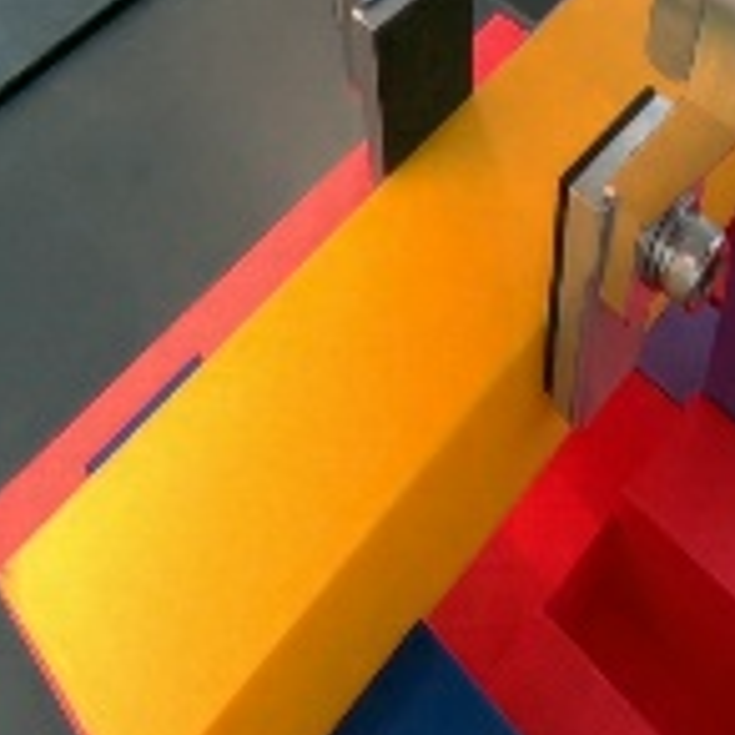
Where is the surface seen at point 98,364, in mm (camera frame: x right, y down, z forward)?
(-108, 0, 333)

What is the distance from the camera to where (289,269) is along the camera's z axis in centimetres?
26.4

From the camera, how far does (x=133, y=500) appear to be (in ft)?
0.382

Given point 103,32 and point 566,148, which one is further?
point 103,32

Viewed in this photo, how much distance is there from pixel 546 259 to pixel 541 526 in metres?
0.100

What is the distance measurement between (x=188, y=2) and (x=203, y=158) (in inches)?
3.79

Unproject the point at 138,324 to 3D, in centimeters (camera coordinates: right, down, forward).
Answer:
(-9.3, -1.2, 33.9)

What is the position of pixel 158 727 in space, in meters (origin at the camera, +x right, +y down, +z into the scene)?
(-0.026, 0.034, 0.101)

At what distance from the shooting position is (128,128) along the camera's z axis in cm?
40.1

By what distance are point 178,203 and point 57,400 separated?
0.087m

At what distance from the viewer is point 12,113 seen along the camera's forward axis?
42.1 cm

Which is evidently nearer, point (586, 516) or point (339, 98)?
point (586, 516)

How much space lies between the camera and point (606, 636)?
9.14 inches

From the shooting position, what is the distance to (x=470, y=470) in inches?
4.91

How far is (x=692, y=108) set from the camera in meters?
0.108

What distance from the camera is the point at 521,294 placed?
4.96 inches

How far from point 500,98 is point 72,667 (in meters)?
0.102

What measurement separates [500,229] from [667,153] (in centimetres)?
3.4

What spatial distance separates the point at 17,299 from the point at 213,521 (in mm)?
278

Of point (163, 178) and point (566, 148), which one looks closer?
point (566, 148)

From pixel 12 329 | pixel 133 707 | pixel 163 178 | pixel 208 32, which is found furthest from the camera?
pixel 208 32

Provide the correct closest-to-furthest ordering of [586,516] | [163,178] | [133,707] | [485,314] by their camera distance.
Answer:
[133,707] → [485,314] → [586,516] → [163,178]

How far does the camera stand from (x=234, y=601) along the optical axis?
0.107 m
